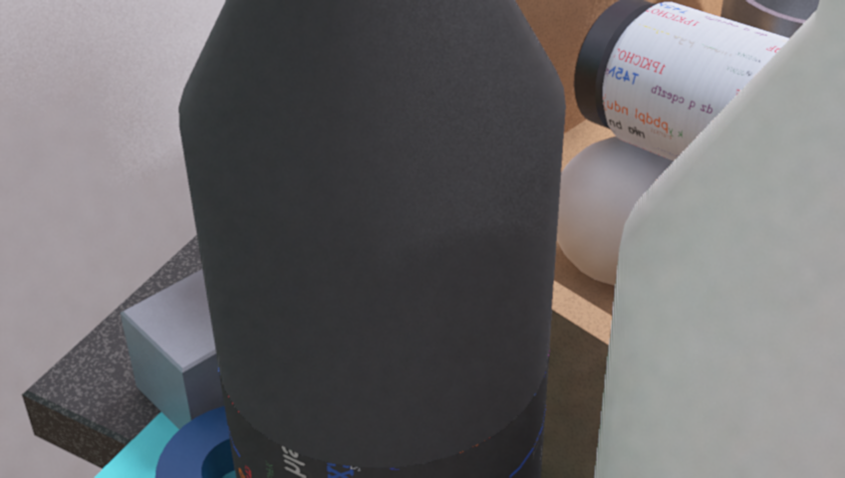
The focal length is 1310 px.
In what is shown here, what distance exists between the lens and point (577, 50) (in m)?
0.651

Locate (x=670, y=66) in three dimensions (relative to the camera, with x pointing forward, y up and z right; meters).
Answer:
(0.510, 0.068, 0.097)

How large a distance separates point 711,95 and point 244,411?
0.251 metres

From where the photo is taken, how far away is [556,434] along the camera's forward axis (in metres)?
0.439

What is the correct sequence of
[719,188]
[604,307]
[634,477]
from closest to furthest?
[719,188], [634,477], [604,307]

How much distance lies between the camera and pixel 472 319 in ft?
0.954

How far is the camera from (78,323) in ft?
3.325

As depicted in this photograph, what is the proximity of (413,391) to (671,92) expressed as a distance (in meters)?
0.250

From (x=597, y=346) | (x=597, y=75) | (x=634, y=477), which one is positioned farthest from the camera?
(x=597, y=75)

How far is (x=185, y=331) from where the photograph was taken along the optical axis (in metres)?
0.510

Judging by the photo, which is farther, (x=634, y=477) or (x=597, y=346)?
(x=597, y=346)

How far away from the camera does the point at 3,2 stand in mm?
837

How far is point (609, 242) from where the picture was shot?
54.9cm

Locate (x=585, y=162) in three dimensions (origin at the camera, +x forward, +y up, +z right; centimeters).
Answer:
(56.0, 3.3, 7.0)

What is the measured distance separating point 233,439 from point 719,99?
245 mm

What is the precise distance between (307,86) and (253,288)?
0.052 metres

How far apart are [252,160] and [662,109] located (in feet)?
0.914

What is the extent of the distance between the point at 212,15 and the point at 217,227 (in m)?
0.784

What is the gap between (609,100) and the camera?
0.531 meters

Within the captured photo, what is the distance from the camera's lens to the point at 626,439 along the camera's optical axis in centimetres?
26.1

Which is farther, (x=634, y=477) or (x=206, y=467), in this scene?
(x=206, y=467)

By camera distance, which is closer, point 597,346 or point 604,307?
point 597,346

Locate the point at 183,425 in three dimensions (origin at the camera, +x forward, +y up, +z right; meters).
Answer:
(0.507, -0.072, -0.093)
